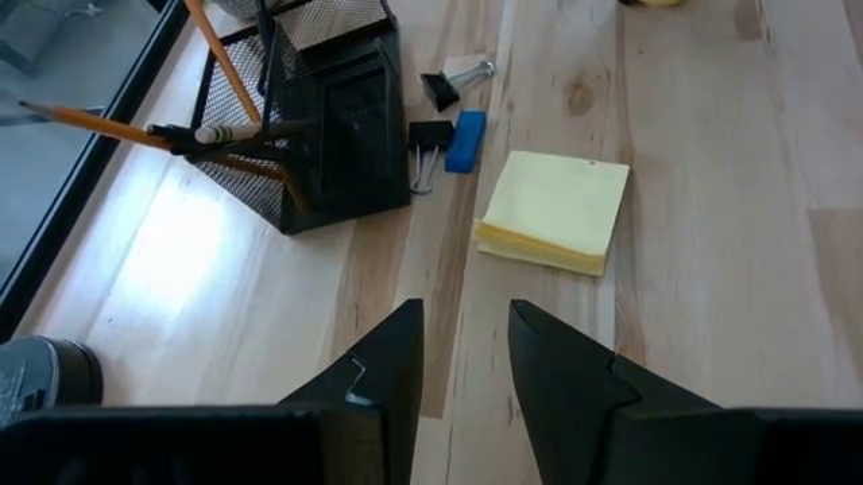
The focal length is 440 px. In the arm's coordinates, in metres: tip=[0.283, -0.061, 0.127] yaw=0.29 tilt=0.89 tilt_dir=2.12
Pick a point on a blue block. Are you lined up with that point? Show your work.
Blue block: at (464, 139)
Spot straight below the gripper: (540, 406)
Gap right in the image ≈ -0.031 m
Gap up in the image ≈ 0.183 m
Image right, in the arm's axes = (cos(yaw), sin(yaw)) = (cos(0.29), sin(0.29)) = (0.958, 0.286)
Image up, in the arm's axes = (-sin(yaw), cos(yaw)) = (-0.286, 0.958)
Move = gap right * image right + gap up * image up = -0.031 * (0.958, 0.286) + 0.183 * (-0.286, 0.958) = (-0.082, 0.166) m
Target = tip + move = (0.283, -0.061) + (-0.082, 0.166) = (0.201, 0.105) m
Distance to move = sqrt((-0.082)^2 + 0.166^2) = 0.185 m
Lined up (within 0.02 m)? 0.185 >= 0.02, so no
